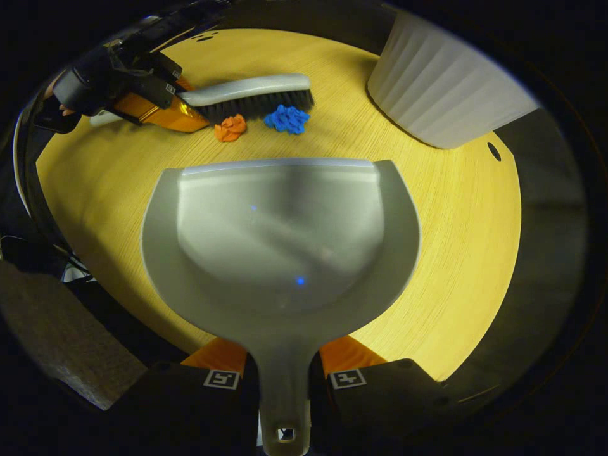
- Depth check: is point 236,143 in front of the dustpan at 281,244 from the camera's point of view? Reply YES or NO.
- NO
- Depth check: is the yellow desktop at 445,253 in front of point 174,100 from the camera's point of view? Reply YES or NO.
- NO
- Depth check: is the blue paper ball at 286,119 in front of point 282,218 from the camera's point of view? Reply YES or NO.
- NO
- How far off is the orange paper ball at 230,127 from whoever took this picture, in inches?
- The depth is 7.5 inches.
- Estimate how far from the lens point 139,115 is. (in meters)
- It's 0.125 meters away.
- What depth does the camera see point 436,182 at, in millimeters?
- The camera is 226 millimeters from point 436,182.
